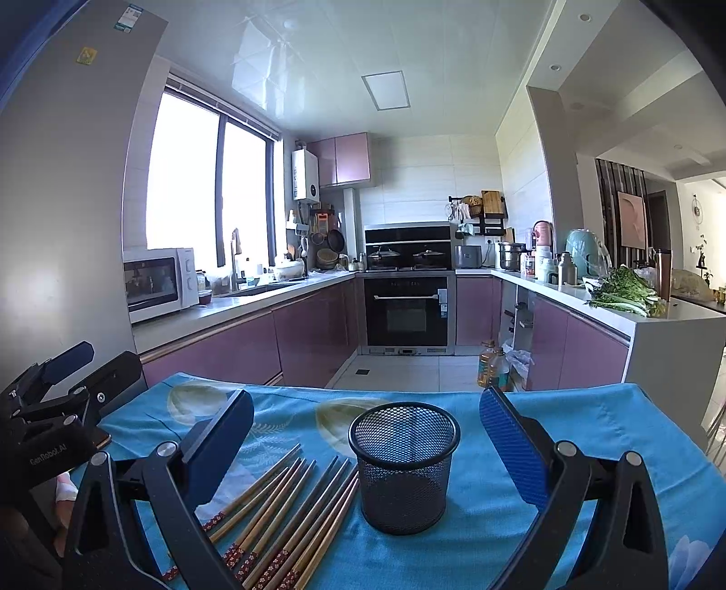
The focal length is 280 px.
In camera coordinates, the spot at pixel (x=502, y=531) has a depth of 0.6 ft.
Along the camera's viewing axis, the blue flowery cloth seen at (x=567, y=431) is 0.9 ft out.
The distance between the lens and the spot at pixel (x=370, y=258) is 8.7 ft.
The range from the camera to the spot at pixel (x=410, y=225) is 9.0 ft.
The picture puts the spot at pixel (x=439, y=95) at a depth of 5.6 ft.
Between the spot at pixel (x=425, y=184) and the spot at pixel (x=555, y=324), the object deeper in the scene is the spot at pixel (x=425, y=184).
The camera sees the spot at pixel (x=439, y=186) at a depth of 8.8 ft.
